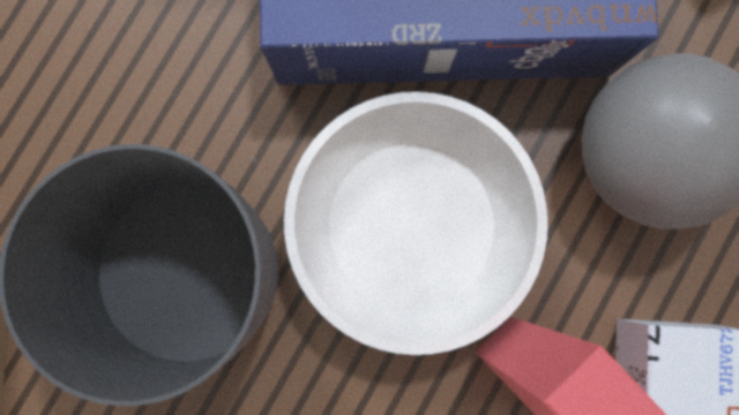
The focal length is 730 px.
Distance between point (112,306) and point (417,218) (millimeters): 132
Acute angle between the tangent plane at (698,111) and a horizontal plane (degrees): 10
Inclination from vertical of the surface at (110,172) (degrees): 2
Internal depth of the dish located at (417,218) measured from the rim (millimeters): 28
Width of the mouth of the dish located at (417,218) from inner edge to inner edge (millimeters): 93
